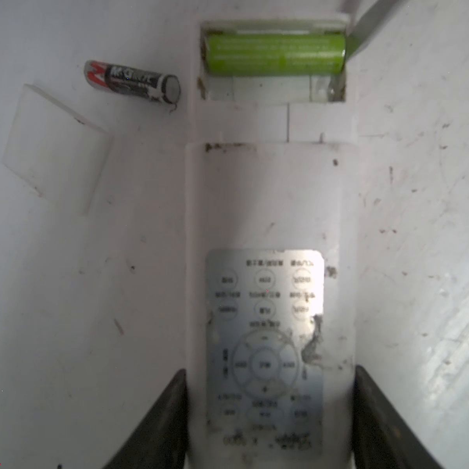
Should someone behind the camera, looking the same way, grab the black battery @ x=133, y=81 with their right or left hand to avoid reaching across their body?
Left.
If a line-scan sensor read this frame column by column starting from the left edge, which would it capture first, the white remote control or the black battery @ x=133, y=81?
The black battery.
